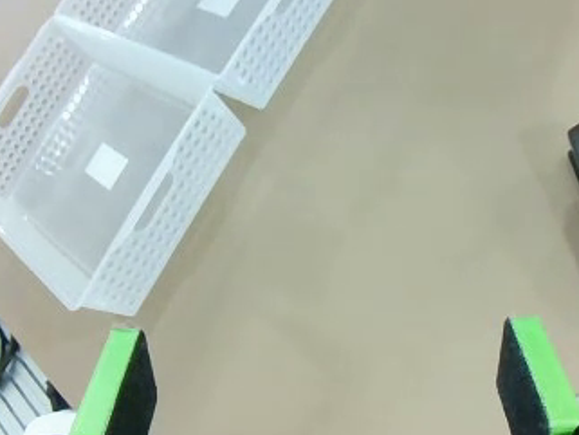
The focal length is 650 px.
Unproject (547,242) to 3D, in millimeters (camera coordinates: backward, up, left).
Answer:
(-413, -19, -171)

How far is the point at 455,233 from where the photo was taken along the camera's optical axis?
44.8cm

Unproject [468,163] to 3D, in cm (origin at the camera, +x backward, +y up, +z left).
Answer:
(-46.0, 3.8, -12.9)

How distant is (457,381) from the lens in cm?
41.2

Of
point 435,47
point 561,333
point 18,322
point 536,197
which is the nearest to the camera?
point 561,333

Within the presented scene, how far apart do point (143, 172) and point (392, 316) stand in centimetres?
28.8

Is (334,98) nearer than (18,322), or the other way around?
(334,98)

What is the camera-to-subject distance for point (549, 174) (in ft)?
1.401

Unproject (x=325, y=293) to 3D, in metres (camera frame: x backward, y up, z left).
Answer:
(-0.481, -0.056, -0.026)

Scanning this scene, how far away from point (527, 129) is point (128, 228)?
308 millimetres

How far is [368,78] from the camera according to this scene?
529 millimetres

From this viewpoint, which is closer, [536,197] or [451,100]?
[536,197]

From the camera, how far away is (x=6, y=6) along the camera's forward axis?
89.4 centimetres

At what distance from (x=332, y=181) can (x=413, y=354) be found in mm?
153

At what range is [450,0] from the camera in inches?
20.27

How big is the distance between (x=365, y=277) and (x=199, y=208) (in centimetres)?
17.2

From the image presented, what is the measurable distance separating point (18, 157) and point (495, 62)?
20.44 inches

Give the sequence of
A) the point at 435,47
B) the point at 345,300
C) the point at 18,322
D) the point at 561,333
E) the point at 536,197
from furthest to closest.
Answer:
the point at 18,322
the point at 435,47
the point at 345,300
the point at 536,197
the point at 561,333

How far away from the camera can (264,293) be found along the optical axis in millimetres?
507

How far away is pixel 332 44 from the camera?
1.836 feet

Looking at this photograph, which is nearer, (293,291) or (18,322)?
(293,291)

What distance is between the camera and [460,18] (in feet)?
1.655

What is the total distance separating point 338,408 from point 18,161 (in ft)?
1.533
